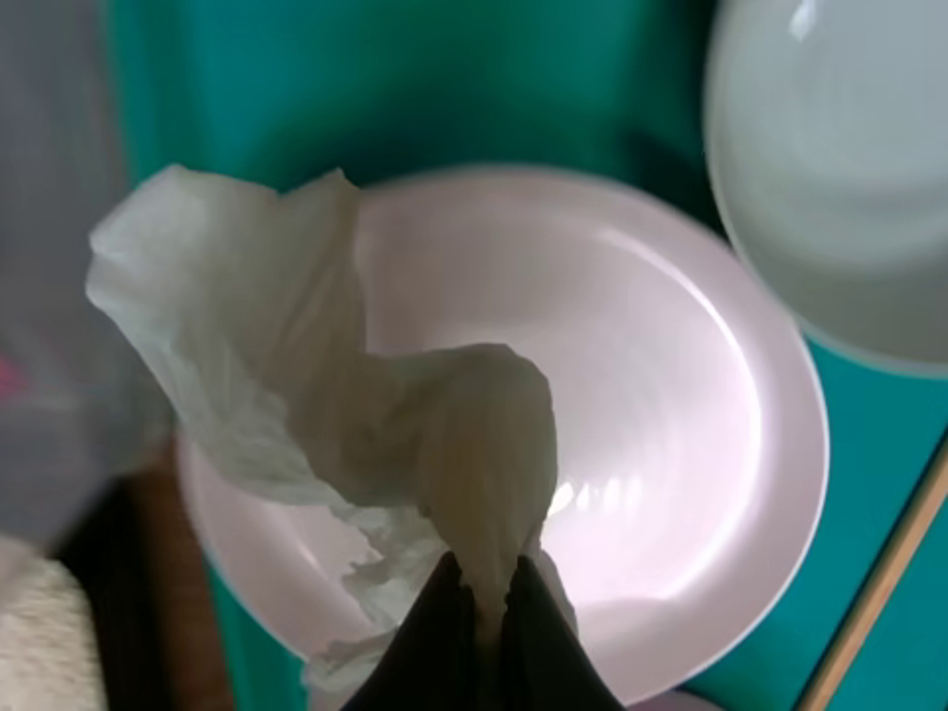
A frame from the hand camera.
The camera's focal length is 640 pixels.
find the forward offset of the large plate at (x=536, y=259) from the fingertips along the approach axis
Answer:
I'd say 87 millimetres.
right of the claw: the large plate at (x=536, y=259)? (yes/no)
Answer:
yes
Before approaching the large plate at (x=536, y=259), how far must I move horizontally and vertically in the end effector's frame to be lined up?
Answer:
Move 13 millimetres right and 23 millimetres up.
